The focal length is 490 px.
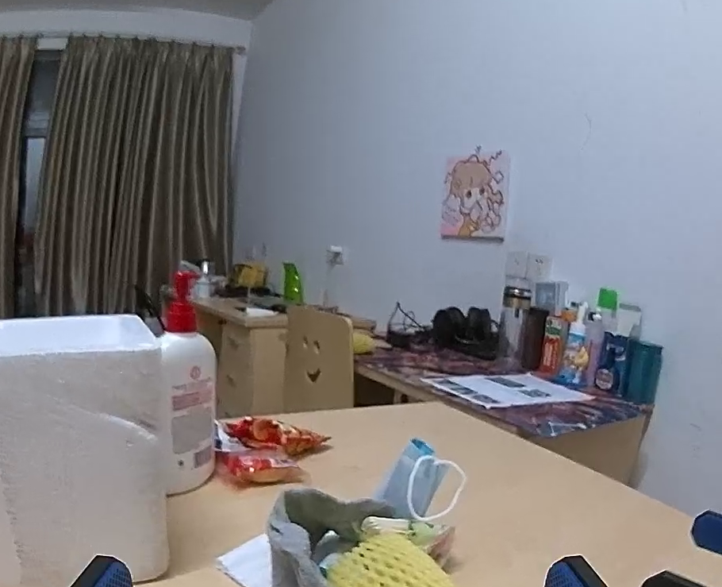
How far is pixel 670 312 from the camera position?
103.1cm

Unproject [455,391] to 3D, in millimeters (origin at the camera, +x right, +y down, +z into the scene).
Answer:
(178, 179, 889)

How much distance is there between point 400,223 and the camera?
77.50 inches

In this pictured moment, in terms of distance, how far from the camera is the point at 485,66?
1591mm

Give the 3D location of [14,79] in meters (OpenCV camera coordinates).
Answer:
(-2.463, -1.800, 2.738)

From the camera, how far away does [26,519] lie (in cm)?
21.6

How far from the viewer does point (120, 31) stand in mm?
3148

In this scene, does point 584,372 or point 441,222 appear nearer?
point 584,372

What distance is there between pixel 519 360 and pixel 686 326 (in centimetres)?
45.6

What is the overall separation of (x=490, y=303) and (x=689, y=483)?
82.5 centimetres

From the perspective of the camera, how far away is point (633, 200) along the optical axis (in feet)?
3.72

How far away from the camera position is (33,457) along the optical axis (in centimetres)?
21.9

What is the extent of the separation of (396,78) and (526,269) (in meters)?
1.12

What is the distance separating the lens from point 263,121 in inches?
130.37

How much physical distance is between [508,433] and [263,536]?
1.513 ft

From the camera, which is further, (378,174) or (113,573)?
(378,174)

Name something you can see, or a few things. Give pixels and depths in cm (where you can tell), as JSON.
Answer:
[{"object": "grey cloth", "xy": [316, 539]}, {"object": "white foam box", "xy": [30, 448], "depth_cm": 21.8}, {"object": "blue face mask", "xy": [419, 476], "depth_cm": 33.5}, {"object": "lotion pump bottle", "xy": [189, 412], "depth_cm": 39.6}]

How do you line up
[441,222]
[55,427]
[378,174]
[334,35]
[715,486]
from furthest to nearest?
[334,35] > [378,174] > [441,222] > [715,486] > [55,427]
